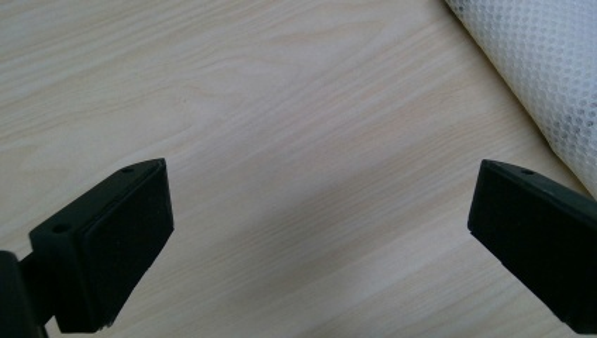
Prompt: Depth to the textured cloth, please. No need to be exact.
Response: Approximately 0.16 m.

